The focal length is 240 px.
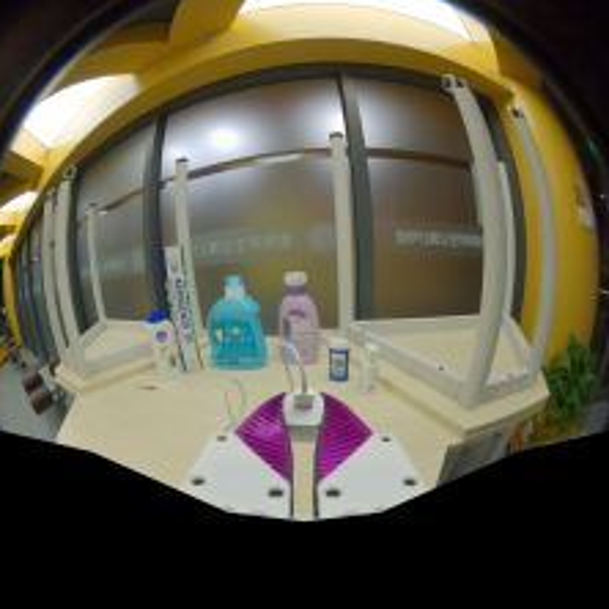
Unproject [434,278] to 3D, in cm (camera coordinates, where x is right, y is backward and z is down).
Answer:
(57.3, -94.3, -11.5)

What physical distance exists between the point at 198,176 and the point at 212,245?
0.34m

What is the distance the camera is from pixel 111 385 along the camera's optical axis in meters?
0.55

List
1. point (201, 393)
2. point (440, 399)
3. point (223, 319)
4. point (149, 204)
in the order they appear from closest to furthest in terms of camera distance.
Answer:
point (440, 399) < point (201, 393) < point (223, 319) < point (149, 204)

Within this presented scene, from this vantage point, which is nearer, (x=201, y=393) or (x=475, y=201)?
(x=201, y=393)

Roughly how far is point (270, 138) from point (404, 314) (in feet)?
3.19

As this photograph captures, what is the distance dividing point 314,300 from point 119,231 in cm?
117.2

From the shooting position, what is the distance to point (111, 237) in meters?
1.03

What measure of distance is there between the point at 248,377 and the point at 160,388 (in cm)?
27.4

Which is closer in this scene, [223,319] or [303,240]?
[223,319]

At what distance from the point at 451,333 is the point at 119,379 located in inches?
47.17

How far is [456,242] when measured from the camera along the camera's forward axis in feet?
2.91

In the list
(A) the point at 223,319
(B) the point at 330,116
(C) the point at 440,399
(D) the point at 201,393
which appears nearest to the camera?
(C) the point at 440,399

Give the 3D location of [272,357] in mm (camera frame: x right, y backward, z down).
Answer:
(-104, -774, 176)

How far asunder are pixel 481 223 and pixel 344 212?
0.70 metres

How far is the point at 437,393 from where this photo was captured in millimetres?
466

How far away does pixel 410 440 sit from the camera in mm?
375

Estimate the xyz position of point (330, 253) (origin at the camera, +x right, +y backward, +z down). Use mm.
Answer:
(107, -966, -208)

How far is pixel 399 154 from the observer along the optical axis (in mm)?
812

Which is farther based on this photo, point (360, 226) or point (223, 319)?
point (360, 226)

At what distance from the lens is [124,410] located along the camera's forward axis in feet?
1.47

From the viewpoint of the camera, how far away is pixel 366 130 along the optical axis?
79.4cm

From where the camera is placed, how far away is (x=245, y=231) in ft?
3.20
